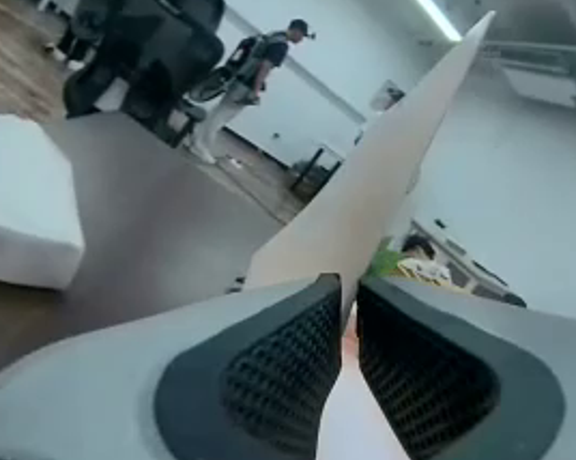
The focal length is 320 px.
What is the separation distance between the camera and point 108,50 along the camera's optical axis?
44.26 inches

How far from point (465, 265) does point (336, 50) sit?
3.360m

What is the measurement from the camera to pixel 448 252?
8.714ft

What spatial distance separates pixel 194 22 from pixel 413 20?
14.020ft

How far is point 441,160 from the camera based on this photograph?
4.191m

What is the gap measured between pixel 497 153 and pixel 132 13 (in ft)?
13.359

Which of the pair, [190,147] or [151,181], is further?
[190,147]

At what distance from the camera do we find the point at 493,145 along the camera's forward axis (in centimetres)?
355.7

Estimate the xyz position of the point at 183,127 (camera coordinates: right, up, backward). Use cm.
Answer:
(-52.0, 47.1, -152.6)

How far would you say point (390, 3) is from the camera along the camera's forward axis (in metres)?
3.789

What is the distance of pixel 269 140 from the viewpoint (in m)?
4.672

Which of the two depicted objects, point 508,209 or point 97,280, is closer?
point 97,280

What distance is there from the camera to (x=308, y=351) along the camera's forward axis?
100mm

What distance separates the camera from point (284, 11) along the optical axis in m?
3.662

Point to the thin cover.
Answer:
(400,157)

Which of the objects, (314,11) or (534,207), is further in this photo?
(314,11)

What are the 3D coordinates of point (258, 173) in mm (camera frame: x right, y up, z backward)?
(-354, 663, -3900)

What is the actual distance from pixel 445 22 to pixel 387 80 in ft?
5.372
